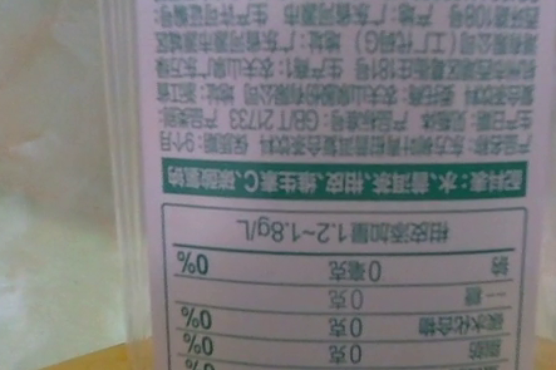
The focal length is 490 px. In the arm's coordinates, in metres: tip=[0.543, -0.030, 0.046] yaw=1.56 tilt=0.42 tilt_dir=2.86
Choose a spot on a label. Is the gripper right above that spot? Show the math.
Label: at (347, 29)
Spot straight below the gripper: (345, 327)
Gap right in the picture ≈ -0.005 m
Gap up in the picture ≈ 0.049 m
Picture right, in the arm's axes = (cos(yaw), sin(yaw)) = (cos(1.56), sin(1.56)) = (0.011, 1.000)
Picture up, in the arm's axes = (-sin(yaw), cos(yaw)) = (-1.000, 0.011)
Move = gap right · picture right + gap up · picture up = -0.005 · (0.011, 1.000) + 0.049 · (-1.000, 0.011) = (-0.049, -0.004) m
Goal = tip + move = (0.543, -0.030) + (-0.049, -0.004) = (0.494, -0.034) m
Distance to move = √((-0.049)² + (-0.004)²) = 0.049 m
Lined up (within 0.02 m)? 0.049 ≥ 0.02, so no
